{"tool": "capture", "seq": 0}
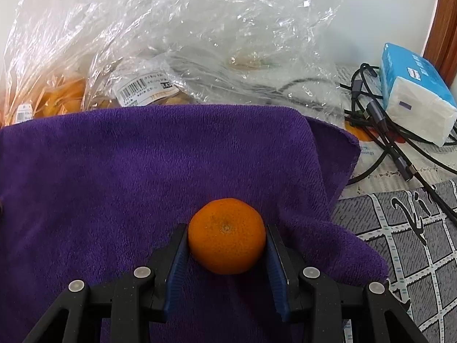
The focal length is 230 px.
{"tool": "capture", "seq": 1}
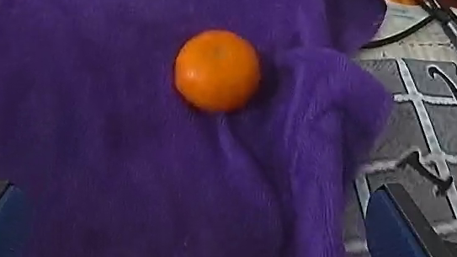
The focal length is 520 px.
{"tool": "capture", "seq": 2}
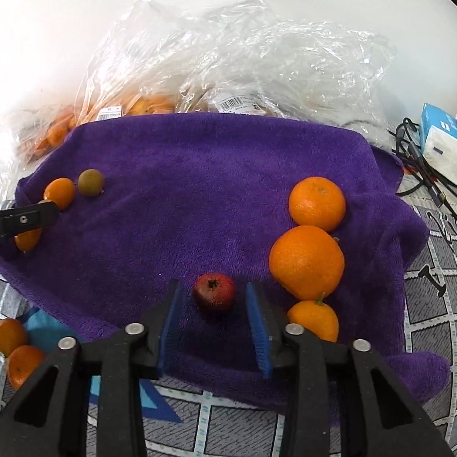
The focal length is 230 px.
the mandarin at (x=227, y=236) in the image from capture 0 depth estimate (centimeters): 9.8
